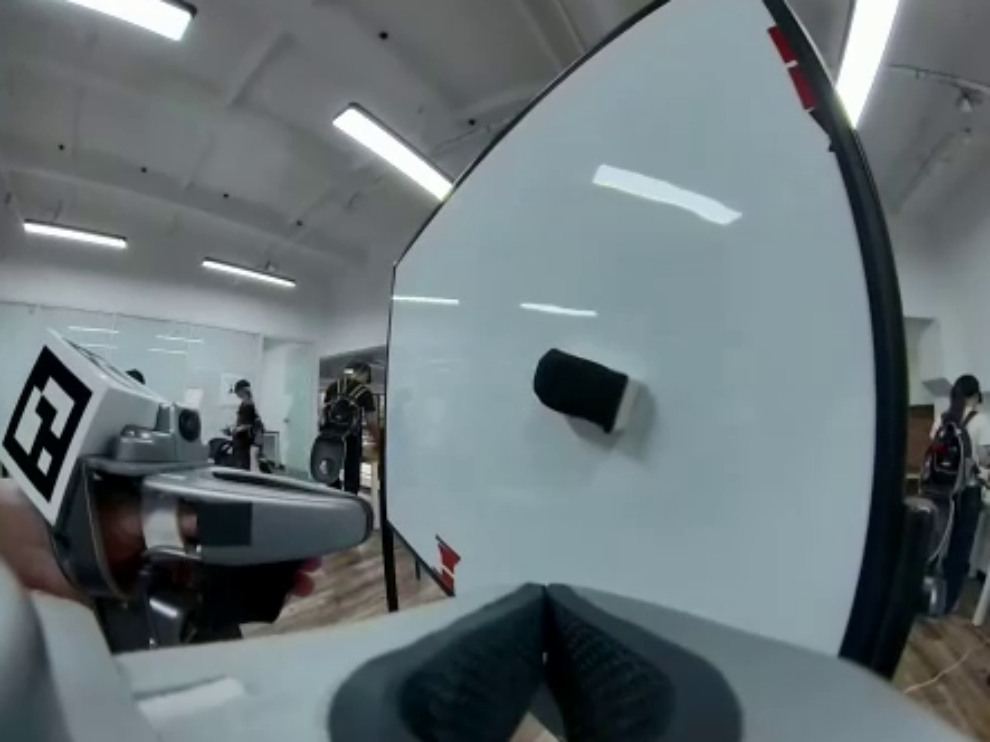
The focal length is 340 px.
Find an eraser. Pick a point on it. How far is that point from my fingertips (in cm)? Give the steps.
Where the fingertips would meet: at (526, 576), depth ≈ 10.7 cm
Eraser: at (579, 385), depth ≈ 31.4 cm
Ahead = object depth - fingertip depth = 31.4 - 10.7 = 20.7 cm
Right of the fingertips ≈ 3.8 cm
Down from the fingertips ≈ -8.4 cm
Total distance = √(ahead² + right² + down²) = √(20.7² + 3.8² + (-8.4)²) = 22.7 cm
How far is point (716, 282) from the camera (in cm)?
24.6
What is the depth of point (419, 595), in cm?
205.5
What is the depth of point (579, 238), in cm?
37.0
